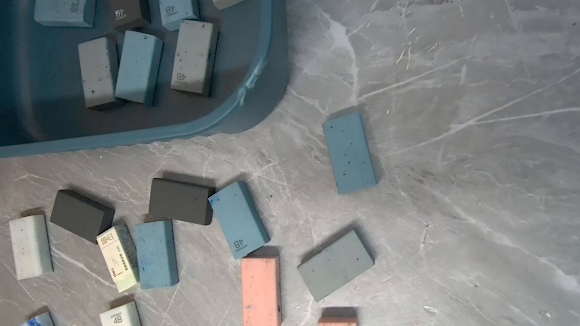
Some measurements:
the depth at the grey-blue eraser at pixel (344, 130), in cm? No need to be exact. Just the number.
19
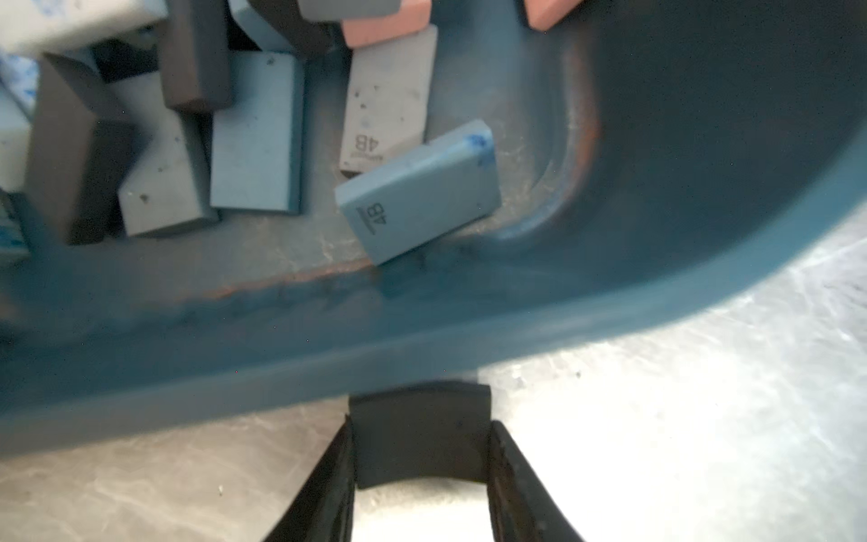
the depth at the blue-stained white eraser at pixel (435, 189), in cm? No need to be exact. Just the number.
8
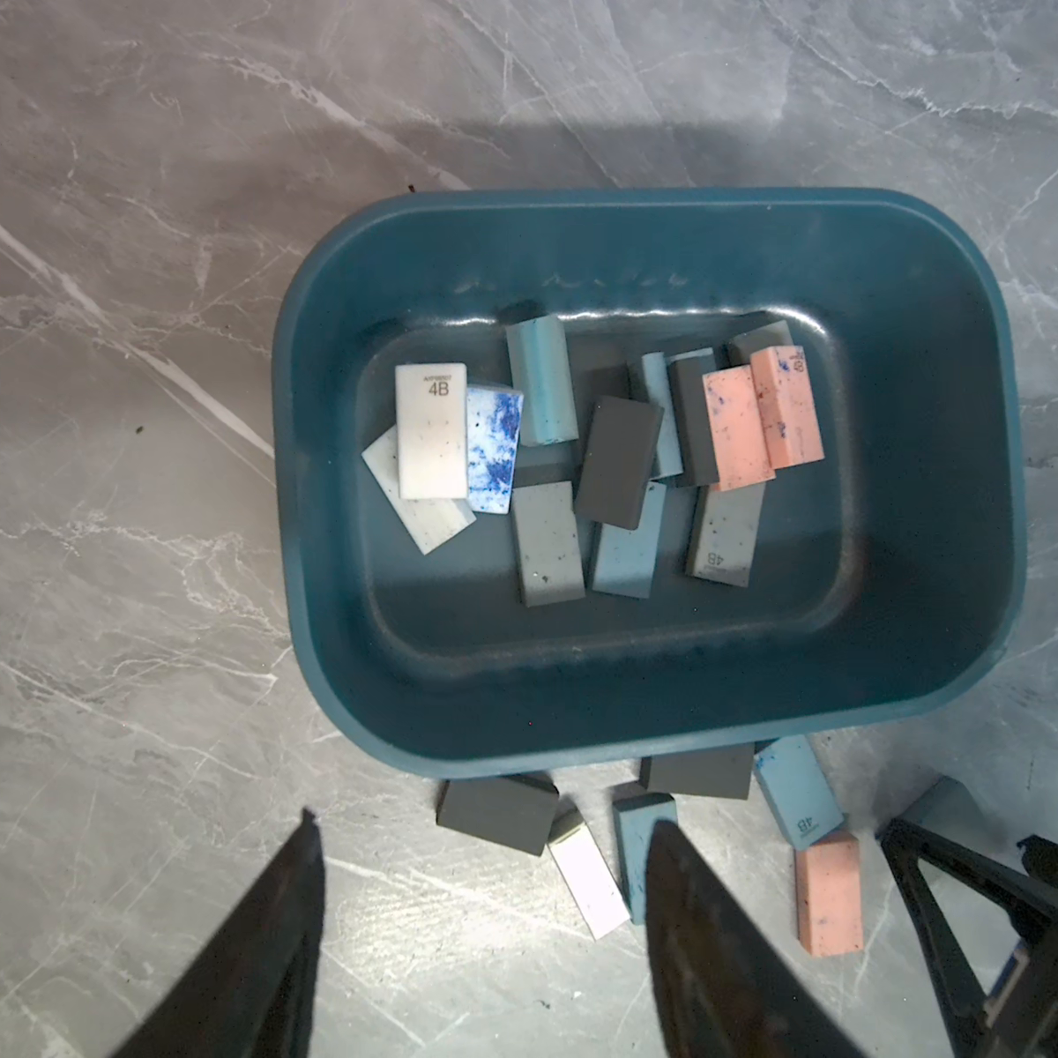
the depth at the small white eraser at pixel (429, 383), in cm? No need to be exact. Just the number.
20
